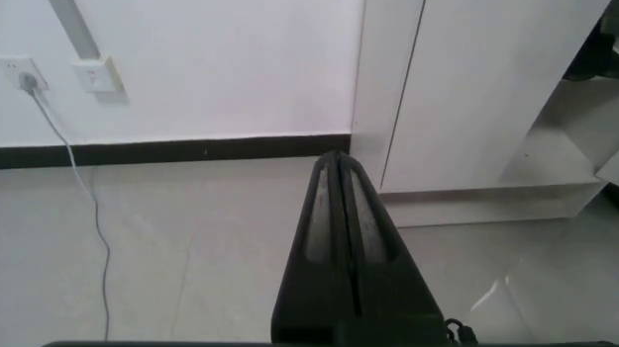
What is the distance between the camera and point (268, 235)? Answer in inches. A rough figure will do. 31 in
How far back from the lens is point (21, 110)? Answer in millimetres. 779 mm
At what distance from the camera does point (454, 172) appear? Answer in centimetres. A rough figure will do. 67 cm
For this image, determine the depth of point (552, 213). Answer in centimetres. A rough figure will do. 85 cm
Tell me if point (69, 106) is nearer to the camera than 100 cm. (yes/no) yes
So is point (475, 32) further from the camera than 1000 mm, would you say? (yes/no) no
